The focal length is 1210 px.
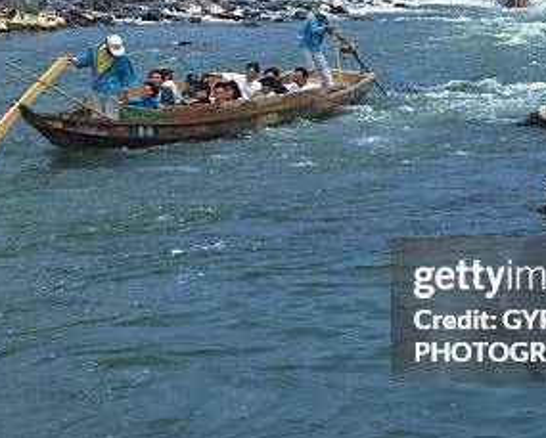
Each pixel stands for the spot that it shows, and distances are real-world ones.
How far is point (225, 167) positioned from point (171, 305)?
7.76 meters

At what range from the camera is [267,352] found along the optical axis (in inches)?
463

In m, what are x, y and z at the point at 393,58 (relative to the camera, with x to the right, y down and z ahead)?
(3.56, -4.74, 35.32)

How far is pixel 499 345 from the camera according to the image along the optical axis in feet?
38.8

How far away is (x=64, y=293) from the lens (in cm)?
1368

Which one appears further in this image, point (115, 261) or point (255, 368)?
point (115, 261)

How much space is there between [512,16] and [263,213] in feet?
105

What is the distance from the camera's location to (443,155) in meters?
21.4

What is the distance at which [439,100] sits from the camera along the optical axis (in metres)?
27.8

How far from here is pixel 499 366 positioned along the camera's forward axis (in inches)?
447

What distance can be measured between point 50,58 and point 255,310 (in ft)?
77.3

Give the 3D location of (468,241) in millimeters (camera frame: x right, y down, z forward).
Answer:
(2510, 293, 15499)

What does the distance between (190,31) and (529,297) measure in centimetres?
3032

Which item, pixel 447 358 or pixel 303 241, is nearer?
pixel 447 358

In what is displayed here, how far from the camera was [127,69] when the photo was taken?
74.6 ft

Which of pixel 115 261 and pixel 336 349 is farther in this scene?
pixel 115 261

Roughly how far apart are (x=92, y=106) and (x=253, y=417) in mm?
13134

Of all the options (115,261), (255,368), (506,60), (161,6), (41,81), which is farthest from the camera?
(161,6)

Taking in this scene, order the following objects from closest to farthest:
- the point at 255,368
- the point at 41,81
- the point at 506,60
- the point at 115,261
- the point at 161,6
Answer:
the point at 255,368, the point at 115,261, the point at 41,81, the point at 506,60, the point at 161,6

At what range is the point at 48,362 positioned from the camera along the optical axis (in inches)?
454

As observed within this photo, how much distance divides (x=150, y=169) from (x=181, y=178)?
1.06m

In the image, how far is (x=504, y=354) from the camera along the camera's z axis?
1161 centimetres

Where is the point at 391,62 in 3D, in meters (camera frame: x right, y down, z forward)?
(3.43, -4.53, 34.58)
